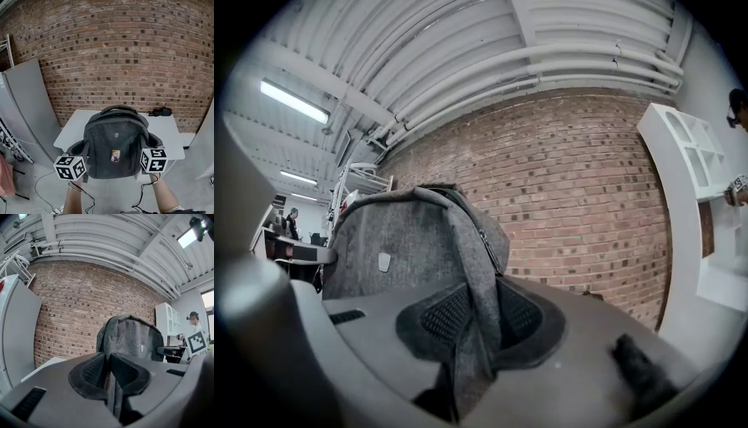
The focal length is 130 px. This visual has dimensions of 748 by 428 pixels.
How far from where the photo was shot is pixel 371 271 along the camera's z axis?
12.5 cm

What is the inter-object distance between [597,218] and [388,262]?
3.142 feet

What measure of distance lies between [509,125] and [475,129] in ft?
1.174

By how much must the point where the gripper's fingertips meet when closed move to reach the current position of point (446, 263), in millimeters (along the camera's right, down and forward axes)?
(-29, -4, 10)

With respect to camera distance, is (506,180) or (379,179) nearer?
(506,180)

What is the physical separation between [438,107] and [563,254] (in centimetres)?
172.6

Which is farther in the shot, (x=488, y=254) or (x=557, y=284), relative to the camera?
(x=557, y=284)

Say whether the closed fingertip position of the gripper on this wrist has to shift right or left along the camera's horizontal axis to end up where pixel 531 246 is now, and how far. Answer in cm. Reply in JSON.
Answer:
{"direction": "right", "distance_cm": 32.0}

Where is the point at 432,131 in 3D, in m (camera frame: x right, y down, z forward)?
(-0.664, -1.083, 1.414)

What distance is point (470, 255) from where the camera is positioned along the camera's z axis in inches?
3.68

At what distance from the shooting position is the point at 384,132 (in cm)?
124.4

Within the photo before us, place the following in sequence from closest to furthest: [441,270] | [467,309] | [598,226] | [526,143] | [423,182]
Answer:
1. [467,309]
2. [441,270]
3. [598,226]
4. [526,143]
5. [423,182]

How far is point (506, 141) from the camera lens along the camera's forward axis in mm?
948

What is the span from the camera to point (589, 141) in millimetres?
682

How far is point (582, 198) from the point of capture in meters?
0.671

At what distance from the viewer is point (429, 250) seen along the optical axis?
4.88 inches

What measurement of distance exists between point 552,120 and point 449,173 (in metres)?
1.025

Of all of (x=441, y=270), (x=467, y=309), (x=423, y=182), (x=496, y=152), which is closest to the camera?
(x=467, y=309)

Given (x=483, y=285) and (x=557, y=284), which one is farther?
(x=557, y=284)

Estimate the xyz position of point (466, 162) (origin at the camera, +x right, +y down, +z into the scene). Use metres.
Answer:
(-0.148, -0.471, 1.076)

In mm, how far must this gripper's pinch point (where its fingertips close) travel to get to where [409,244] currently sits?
83

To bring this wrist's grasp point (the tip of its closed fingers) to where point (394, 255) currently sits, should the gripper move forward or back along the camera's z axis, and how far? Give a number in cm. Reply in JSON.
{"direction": "forward", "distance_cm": 2.2}

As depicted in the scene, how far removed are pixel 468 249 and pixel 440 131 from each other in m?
1.724

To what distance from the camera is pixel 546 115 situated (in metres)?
0.844

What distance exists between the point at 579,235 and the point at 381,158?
2823 mm

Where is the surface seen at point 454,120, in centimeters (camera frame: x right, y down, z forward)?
(-34.7, -112.9, 128.3)

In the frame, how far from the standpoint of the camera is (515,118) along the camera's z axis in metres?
0.953
